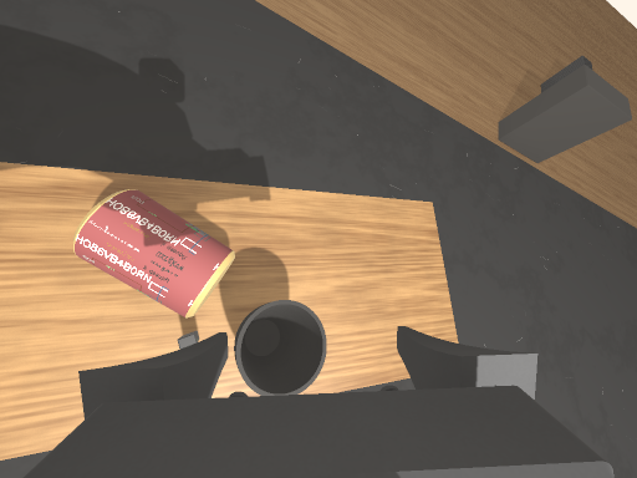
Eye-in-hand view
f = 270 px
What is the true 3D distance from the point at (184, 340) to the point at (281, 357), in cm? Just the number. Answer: 10
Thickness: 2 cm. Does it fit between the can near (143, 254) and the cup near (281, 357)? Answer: yes
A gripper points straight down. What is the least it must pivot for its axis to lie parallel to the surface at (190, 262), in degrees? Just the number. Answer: 85
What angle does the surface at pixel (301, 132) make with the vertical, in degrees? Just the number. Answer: 90
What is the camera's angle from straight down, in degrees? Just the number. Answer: 26
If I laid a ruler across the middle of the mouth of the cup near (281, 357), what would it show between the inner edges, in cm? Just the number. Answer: 7
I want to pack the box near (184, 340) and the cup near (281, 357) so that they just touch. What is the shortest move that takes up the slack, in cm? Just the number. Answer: 3
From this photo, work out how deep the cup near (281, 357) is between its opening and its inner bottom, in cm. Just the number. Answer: 10
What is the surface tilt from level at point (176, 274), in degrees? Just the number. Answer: 18
